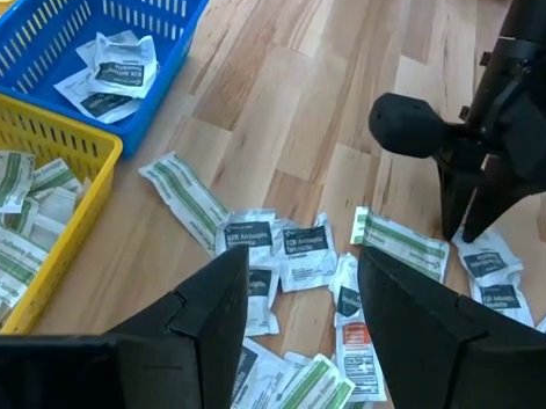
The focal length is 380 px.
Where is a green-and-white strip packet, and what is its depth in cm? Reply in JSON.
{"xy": [422, 252], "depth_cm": 31.1}
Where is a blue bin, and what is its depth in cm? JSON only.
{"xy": [22, 57], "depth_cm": 26.8}
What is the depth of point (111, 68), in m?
0.304
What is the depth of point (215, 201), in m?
0.289
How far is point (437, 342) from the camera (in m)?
0.066
